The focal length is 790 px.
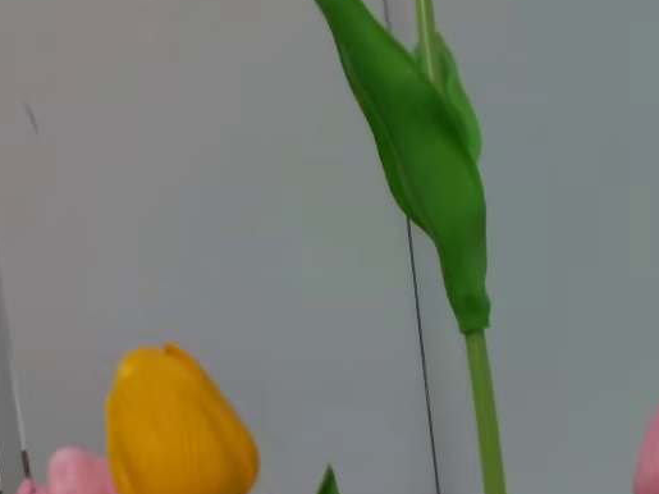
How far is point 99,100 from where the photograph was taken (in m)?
0.68

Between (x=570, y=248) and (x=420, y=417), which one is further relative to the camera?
(x=420, y=417)

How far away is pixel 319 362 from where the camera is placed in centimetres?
78.8

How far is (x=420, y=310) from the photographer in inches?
32.64

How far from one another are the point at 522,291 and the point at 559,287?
4.3 cm

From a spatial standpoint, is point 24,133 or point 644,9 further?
point 24,133

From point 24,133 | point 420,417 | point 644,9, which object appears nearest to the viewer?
point 644,9

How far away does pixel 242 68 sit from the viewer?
2.390 feet

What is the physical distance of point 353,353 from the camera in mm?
803

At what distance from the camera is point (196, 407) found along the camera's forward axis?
193 millimetres

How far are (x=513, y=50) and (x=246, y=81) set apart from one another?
239 mm

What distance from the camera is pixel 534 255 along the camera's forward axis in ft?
2.19

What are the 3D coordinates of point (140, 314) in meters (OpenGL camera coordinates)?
(-0.170, -0.061, -0.707)

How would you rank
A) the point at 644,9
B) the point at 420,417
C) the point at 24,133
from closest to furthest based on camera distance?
the point at 644,9 → the point at 24,133 → the point at 420,417

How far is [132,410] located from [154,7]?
569mm

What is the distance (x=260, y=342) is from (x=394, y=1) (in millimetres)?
355

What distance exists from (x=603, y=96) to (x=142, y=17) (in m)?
0.38

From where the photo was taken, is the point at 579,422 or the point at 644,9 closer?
the point at 644,9

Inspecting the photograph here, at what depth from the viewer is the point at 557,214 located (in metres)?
0.64

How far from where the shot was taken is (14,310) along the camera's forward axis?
66.2 centimetres

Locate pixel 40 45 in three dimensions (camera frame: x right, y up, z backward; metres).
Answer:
(-0.242, 0.169, -0.655)

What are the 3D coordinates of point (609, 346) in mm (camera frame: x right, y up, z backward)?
(209, -74, -615)

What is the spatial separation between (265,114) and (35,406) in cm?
33.2
